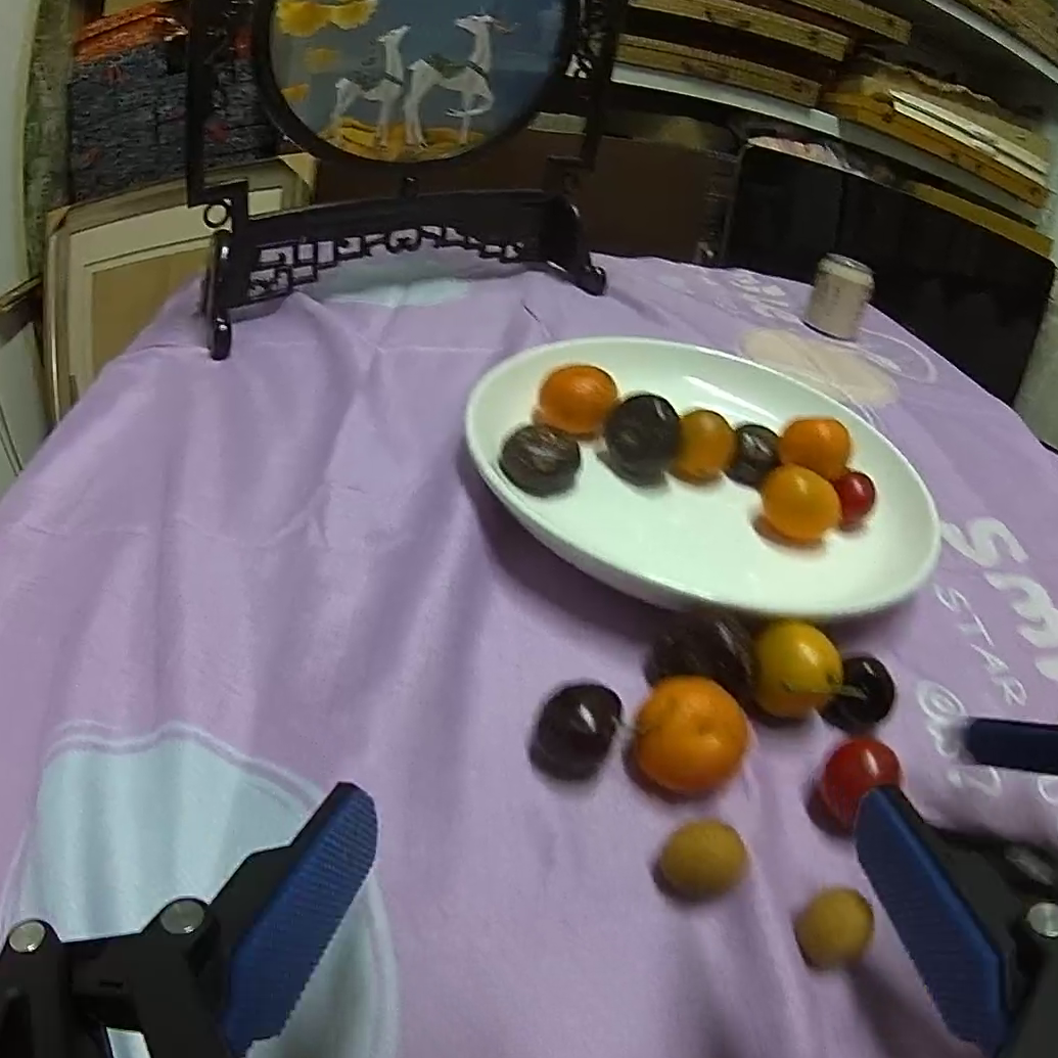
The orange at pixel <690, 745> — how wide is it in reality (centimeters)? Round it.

About 4 cm, judging by the image.

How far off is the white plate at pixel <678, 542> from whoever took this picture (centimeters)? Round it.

Close to 29 cm.

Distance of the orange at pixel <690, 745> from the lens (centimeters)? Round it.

Roughly 19 cm from the viewpoint.

